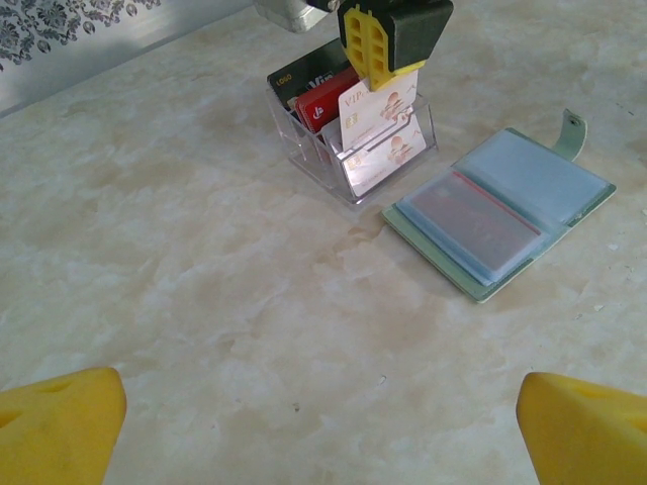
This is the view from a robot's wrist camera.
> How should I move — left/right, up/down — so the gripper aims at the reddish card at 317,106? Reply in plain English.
About 0.2 cm left and 3.2 cm up.
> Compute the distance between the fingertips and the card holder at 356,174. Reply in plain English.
It's 25.3 cm.
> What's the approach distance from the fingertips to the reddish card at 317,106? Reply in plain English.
27.0 cm forward.
